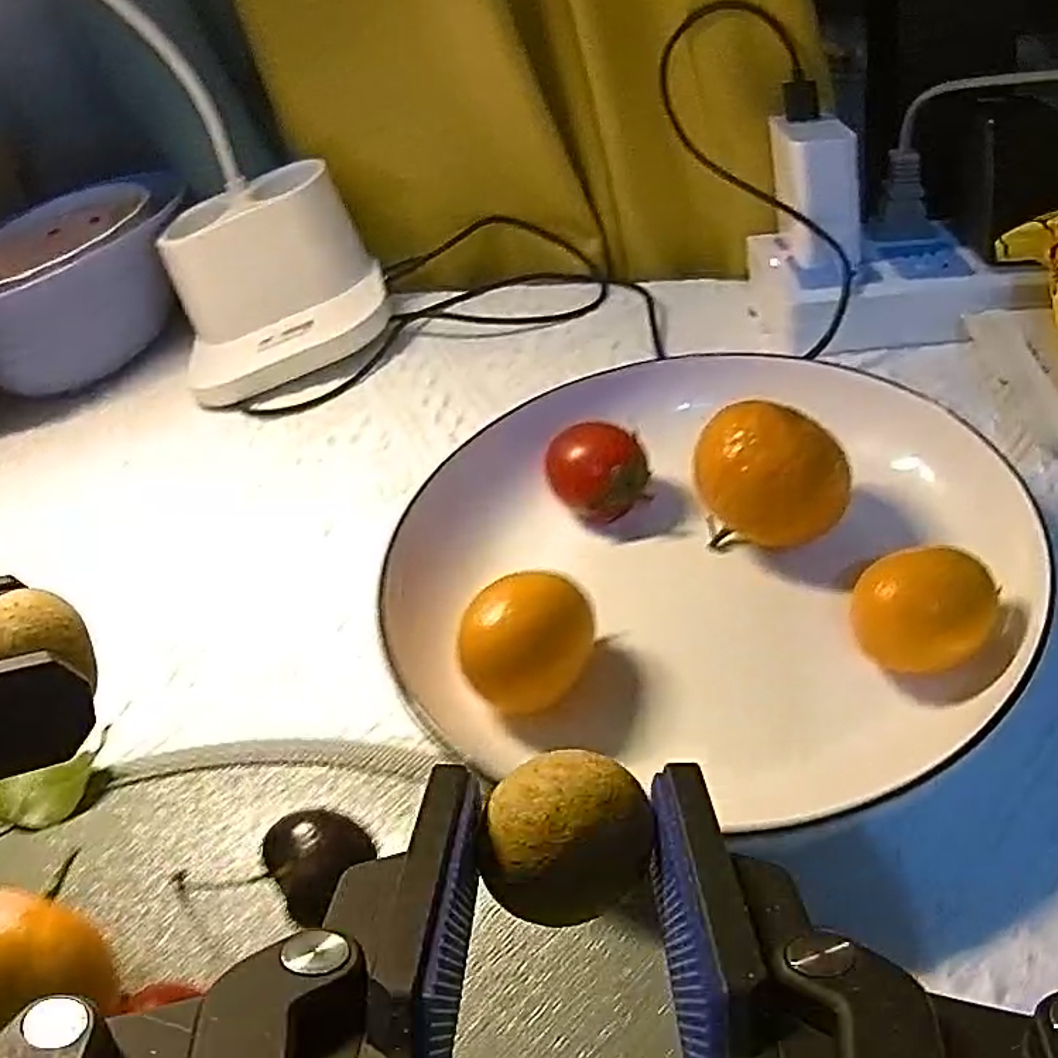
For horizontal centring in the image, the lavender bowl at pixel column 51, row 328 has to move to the right.
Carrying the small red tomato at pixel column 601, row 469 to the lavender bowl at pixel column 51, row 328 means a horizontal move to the left in the frame.
